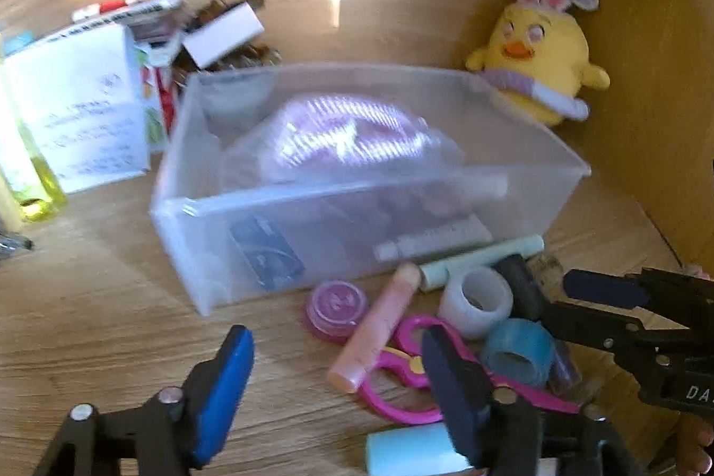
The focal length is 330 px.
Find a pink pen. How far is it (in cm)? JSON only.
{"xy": [368, 340], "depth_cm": 14.2}
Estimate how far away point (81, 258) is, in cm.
18.2
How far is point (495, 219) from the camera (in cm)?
18.5
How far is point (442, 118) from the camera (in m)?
0.29
